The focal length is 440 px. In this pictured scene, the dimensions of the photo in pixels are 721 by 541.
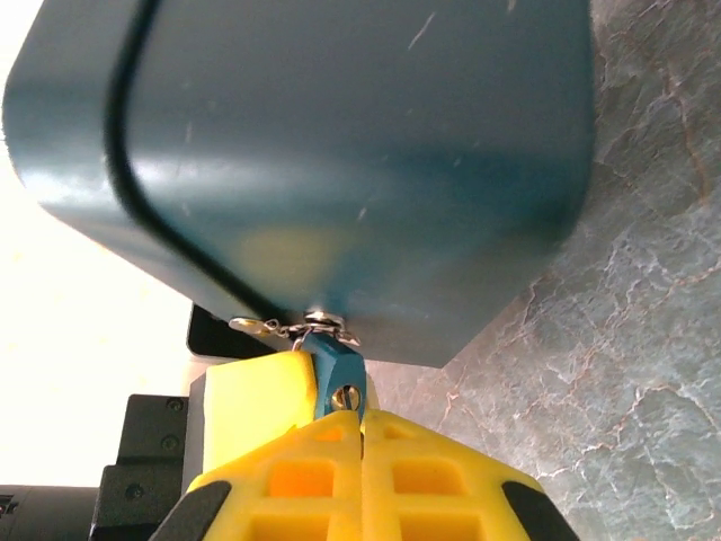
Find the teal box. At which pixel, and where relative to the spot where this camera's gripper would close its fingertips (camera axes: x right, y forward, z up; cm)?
(338, 145), offset (-0.4, -3.9, 5.0)

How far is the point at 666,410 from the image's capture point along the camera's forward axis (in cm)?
13.0

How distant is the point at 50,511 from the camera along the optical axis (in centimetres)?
18.6

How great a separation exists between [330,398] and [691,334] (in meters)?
0.10

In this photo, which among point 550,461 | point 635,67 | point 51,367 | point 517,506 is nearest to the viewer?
point 517,506

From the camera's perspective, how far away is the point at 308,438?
0.08 metres

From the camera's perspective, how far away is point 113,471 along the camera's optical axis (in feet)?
0.49

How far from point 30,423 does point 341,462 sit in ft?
2.51

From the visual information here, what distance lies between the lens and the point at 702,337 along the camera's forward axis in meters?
0.12

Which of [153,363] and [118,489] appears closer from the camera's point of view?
[118,489]

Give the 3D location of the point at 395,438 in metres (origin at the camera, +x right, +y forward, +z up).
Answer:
(0.005, 0.078, -0.030)

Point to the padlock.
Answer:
(320, 319)

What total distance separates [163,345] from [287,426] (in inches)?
26.58

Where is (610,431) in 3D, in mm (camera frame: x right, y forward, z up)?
(85, 151, -57)

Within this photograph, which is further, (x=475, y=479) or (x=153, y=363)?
(x=153, y=363)

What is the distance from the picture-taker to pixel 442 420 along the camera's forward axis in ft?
0.90

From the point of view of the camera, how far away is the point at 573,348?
0.543 ft

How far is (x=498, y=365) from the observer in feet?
0.70

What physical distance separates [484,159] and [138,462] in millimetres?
160
